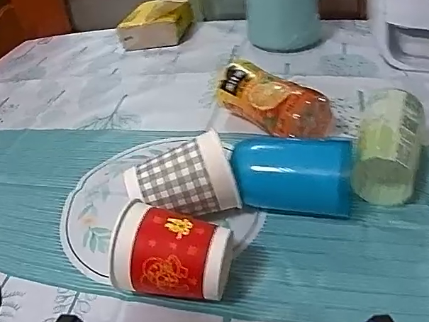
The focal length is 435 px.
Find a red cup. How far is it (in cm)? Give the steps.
Location: (171, 253)
Opposite edges: (111, 239), (228, 274)
Apparent size = √((228 - 111)² + (274 - 239)²) = 122 px
True size ≈ 8.4 cm
Distance from the camera = focal length × true size / apparent size = 435 × 8.4 / 122 = 30.0 cm
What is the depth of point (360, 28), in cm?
67.3
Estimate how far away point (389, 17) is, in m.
0.49
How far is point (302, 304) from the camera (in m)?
0.31
